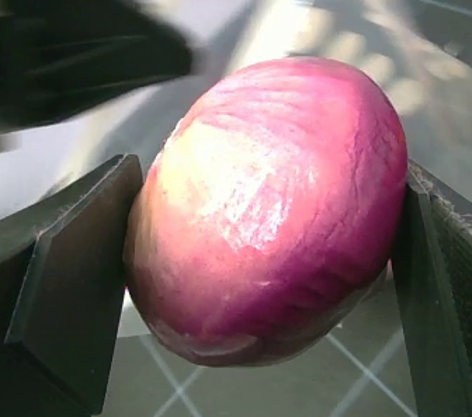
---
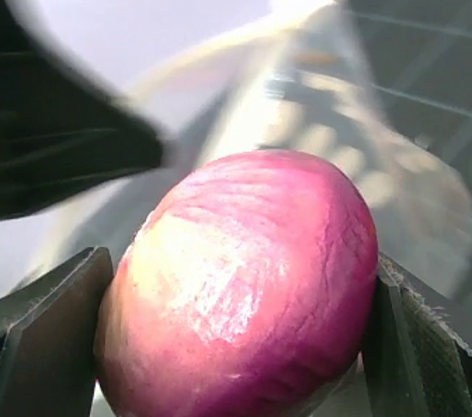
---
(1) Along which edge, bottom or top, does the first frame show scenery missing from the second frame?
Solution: bottom
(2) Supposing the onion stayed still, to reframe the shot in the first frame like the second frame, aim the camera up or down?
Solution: up
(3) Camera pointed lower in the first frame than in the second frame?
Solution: yes
